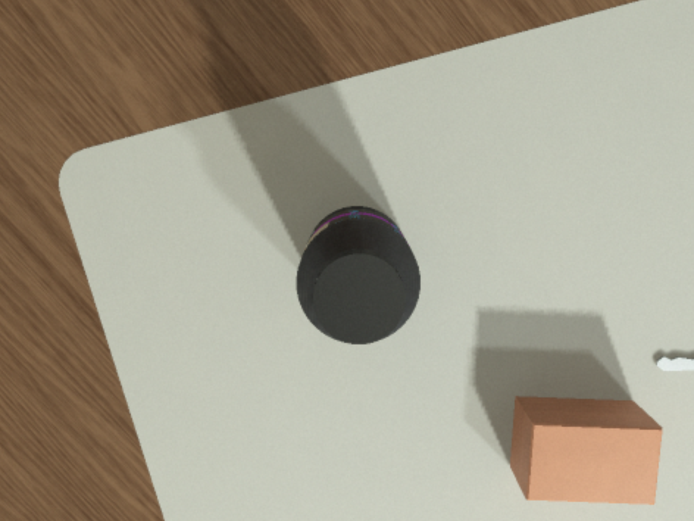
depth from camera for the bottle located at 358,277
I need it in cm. About 26.3 centimetres.
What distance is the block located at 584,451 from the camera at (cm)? Its depth is about 33.4 centimetres.
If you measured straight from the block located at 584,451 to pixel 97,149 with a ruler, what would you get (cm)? ~24.1 centimetres
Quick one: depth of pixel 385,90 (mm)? Maybe 349 millimetres.
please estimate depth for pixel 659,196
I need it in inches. That's 14.0 inches.
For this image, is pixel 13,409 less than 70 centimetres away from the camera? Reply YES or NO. YES
